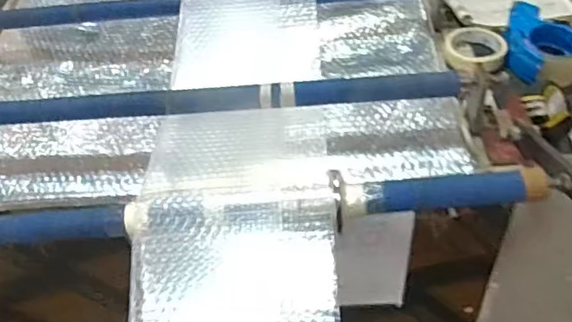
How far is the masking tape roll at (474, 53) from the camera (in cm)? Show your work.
Opposite edges: (442, 50), (508, 50)
Actual size ≈ 10.9 cm
Size in pixels = 508 - 442 = 66 px
Focal length ≈ 560 px
Depth = focal length * actual size / size in pixels = 560 * 10.9 / 66 = 92.5 cm
